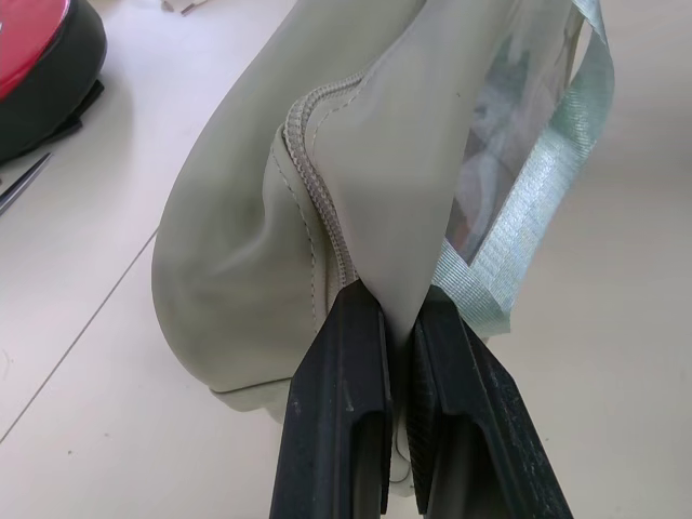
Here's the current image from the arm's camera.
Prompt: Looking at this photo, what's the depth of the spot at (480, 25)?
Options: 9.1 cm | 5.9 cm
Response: 9.1 cm

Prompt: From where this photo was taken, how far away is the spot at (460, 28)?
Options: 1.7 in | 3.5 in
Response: 3.5 in

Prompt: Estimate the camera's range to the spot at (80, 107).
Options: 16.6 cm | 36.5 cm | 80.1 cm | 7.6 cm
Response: 36.5 cm

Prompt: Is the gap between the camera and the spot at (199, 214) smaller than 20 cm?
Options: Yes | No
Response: Yes

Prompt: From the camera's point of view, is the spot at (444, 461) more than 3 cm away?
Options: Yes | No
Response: Yes

